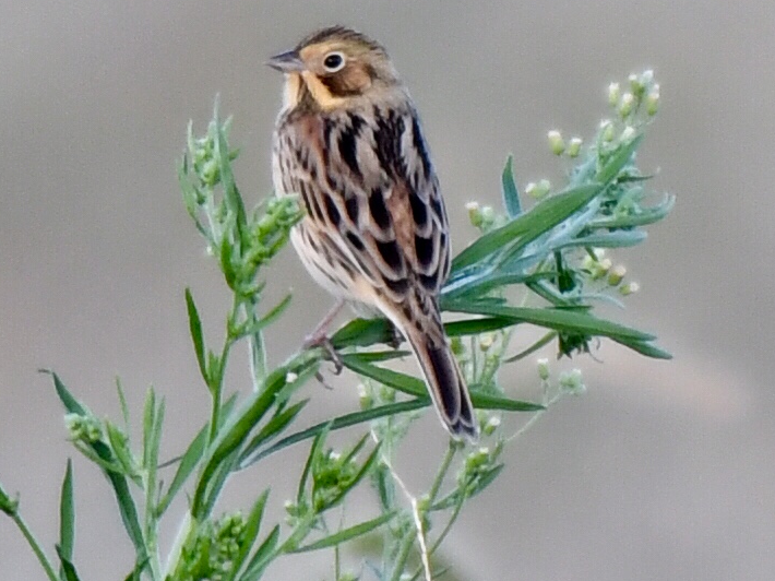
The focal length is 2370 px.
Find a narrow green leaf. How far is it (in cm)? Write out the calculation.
Location: (549, 320)
Edges: (443, 306), (669, 353)
Size in pixels = sqrt((669 - 443)**2 + (353 - 306)**2) = 231 px
True size ~ 7.4 cm
Distance = focal length * true size / size in pixels = 2370 * 7.4 / 231 = 75.9 cm
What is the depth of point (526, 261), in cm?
82.9
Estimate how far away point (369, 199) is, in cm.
109.1
